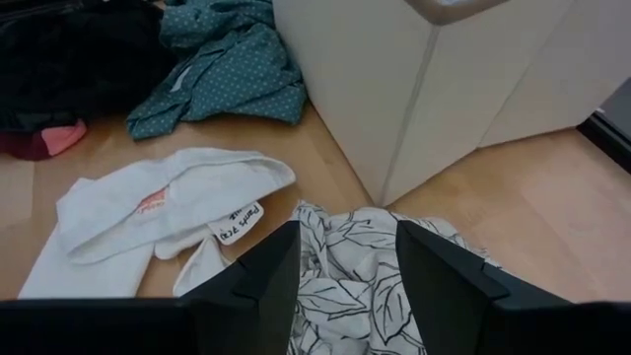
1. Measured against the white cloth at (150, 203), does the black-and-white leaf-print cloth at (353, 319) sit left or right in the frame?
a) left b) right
b)
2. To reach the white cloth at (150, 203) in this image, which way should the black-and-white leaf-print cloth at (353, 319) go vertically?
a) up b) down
a)
